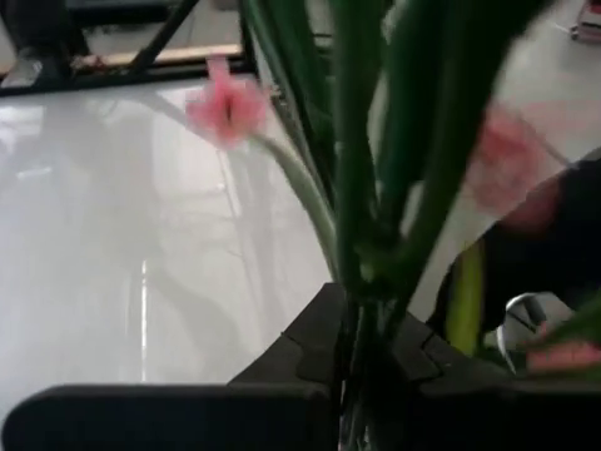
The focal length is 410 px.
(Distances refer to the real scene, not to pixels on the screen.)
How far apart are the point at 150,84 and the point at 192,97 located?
0.306ft

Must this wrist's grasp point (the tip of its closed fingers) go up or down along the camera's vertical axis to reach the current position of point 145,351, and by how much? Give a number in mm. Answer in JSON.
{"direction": "down", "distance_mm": 93}

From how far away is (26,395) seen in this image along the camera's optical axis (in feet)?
1.093

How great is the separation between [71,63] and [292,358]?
866mm

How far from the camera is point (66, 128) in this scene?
63.2 centimetres

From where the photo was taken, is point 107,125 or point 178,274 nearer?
point 178,274

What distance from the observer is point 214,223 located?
0.493 metres

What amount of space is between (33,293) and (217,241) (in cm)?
18.9

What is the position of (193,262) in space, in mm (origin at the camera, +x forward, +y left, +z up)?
(445, 117, -40)

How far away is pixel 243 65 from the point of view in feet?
2.718

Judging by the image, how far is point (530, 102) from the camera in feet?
9.811

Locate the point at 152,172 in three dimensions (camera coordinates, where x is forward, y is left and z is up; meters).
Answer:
(0.561, 0.204, 0.073)

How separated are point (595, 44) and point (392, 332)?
5.235 meters

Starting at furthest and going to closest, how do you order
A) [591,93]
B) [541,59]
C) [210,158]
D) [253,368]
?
[541,59] → [591,93] → [210,158] → [253,368]

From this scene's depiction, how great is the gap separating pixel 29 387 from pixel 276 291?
227mm

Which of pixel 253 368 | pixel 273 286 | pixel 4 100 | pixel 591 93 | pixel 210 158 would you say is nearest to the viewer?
pixel 253 368

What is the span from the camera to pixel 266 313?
40.1 cm

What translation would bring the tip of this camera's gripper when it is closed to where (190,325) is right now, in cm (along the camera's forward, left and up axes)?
(27.9, 11.7, -7.5)

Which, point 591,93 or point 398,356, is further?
point 591,93

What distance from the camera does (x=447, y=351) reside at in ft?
0.220

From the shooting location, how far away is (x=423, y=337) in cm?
7.2

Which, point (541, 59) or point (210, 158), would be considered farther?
point (541, 59)

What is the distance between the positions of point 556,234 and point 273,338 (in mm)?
697

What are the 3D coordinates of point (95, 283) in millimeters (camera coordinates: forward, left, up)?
(418, 210, -60)

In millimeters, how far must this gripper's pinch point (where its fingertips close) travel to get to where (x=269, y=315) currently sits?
302

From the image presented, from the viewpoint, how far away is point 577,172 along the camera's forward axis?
815 mm

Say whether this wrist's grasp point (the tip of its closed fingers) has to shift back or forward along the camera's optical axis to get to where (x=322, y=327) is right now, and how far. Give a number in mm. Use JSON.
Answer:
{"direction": "back", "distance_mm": 33}
